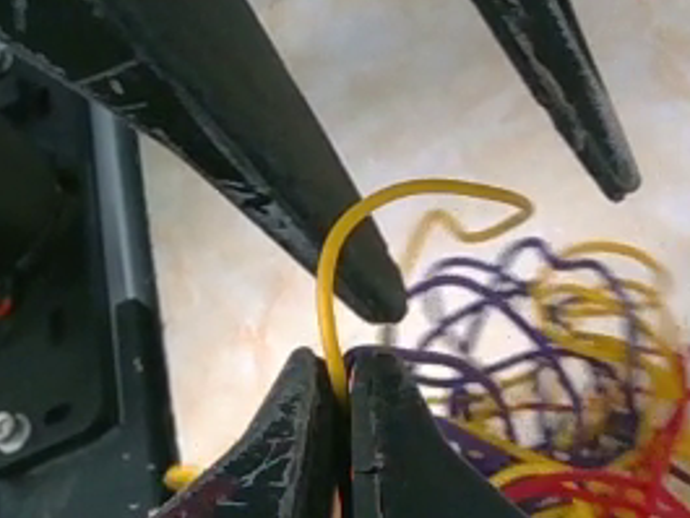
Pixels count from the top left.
### Of point (154, 402) and point (579, 516), which lies nearer to the camera?
point (579, 516)

### Of point (428, 50) and point (641, 204), which lies nearer to the camera?
point (641, 204)

### How far is point (490, 217) from point (154, 402) in cm? Just the number.
12.8

### What is the Euclidean distance between point (641, 204) and point (381, 134) in cm? Just the number.
9.9

### I'd like the distance from the camera to point (381, 134). (Unit: cm) Just the number.
39.0

### is point (490, 217) closer than 70 cm to the camera
True or false?
true

